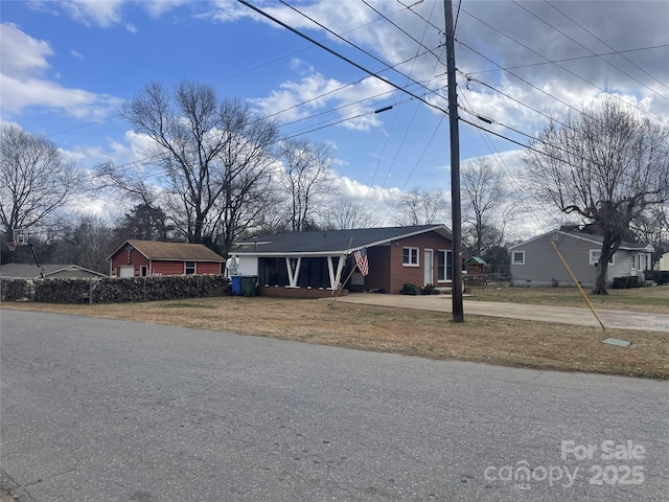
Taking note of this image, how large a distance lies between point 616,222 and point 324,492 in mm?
27593

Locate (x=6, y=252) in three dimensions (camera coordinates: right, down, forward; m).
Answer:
(-35.17, 0.17, 53.91)

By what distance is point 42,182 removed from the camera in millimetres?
50781

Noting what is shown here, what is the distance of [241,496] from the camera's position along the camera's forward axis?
3600 mm

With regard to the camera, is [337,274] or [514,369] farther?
[337,274]

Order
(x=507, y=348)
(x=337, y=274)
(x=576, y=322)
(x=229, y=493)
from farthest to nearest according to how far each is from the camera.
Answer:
(x=337, y=274), (x=576, y=322), (x=507, y=348), (x=229, y=493)

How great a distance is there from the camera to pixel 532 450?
438 cm

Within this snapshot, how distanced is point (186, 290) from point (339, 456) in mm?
23795

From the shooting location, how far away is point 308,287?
27234 millimetres

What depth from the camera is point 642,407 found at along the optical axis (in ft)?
18.9

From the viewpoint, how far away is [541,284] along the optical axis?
3984 centimetres

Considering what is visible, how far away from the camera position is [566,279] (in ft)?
127

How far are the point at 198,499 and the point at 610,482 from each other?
3.04m

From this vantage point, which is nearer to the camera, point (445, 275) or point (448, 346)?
point (448, 346)

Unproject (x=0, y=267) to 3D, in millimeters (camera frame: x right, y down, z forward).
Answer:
(-31566, 1531, 47469)

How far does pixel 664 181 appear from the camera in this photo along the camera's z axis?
2628 cm

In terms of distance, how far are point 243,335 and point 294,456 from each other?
7824 millimetres

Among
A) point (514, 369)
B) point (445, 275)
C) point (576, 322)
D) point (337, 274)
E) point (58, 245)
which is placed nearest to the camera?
point (514, 369)

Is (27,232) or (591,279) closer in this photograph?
(591,279)

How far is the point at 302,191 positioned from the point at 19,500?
54.7 m

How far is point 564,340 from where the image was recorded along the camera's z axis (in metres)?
10.9

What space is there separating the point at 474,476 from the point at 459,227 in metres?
10.5

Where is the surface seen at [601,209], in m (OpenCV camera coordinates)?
(14.33, -2.22, 26.95)
